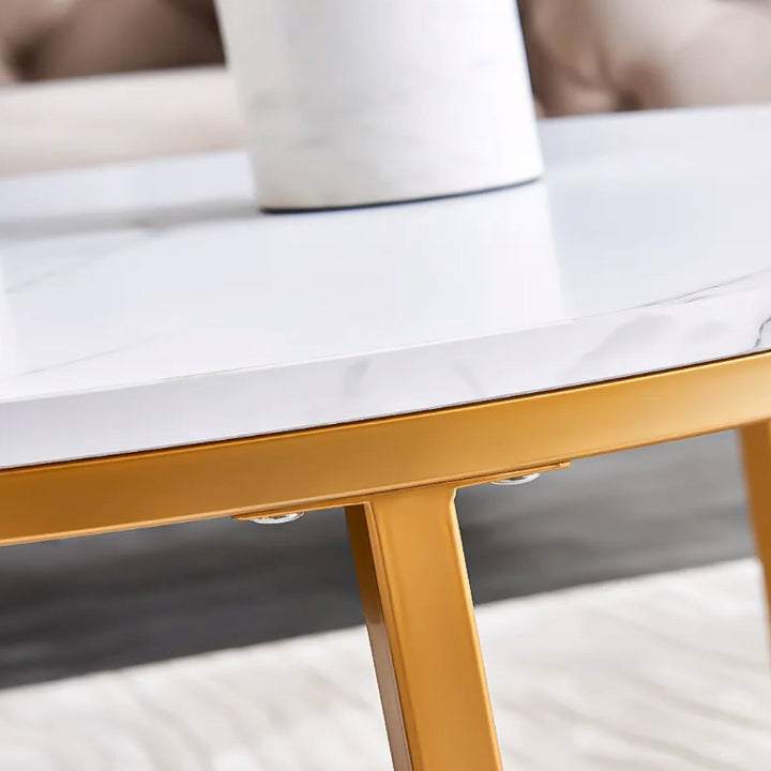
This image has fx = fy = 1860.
Distance of the silver screw seen at (277,518) from the lens, in millimetres?
about 388 mm

